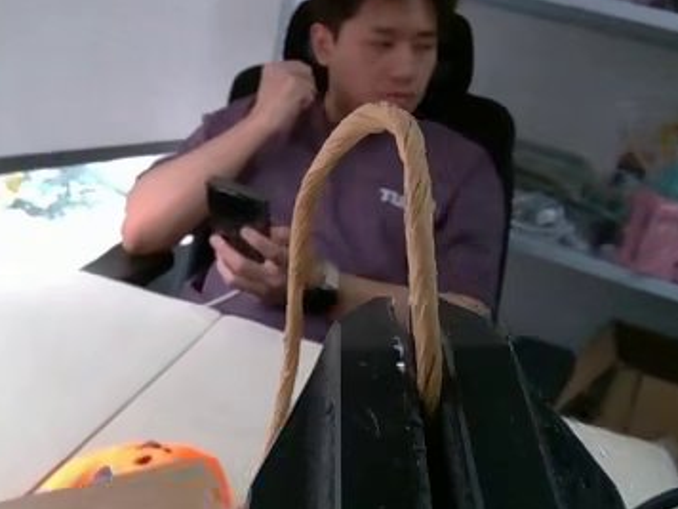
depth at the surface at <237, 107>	112.3 cm
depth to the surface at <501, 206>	105.4 cm
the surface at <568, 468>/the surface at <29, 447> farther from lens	the surface at <29, 447>
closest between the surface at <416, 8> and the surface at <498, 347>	the surface at <498, 347>
